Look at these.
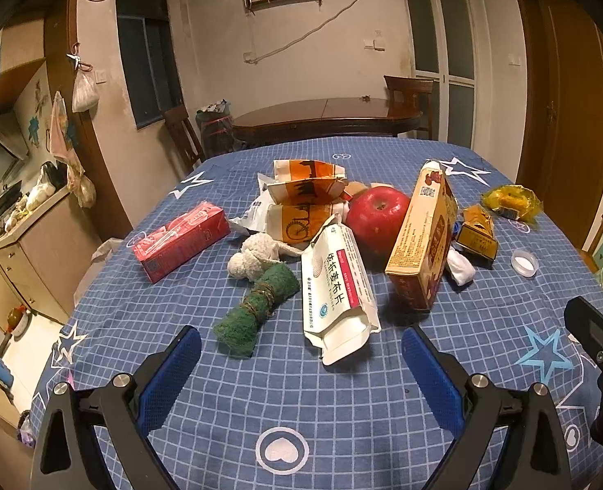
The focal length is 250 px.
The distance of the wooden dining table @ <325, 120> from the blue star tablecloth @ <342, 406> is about 1.060 m.
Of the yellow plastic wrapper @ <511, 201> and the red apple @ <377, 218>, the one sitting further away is the yellow plastic wrapper.
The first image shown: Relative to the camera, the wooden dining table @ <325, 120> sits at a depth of 0.984 m.
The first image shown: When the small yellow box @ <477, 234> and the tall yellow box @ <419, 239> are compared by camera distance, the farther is the small yellow box.
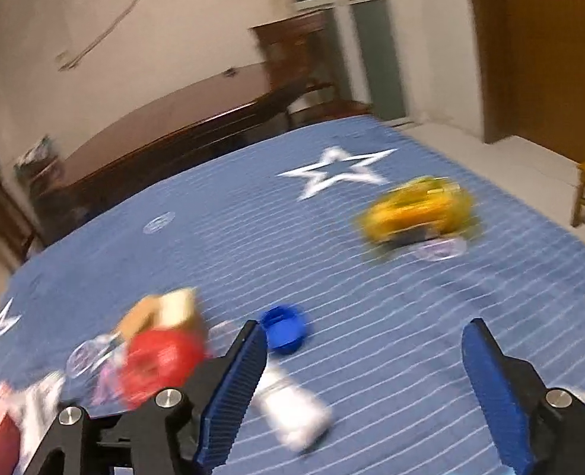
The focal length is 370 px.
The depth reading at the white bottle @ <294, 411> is 0.206 m.
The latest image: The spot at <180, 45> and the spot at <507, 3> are 1.862 m apart.
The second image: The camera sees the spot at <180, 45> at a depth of 1.845 m.
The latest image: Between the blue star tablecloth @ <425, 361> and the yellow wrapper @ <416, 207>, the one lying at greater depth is the yellow wrapper.
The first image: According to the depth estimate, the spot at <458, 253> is 0.244 m from the camera.
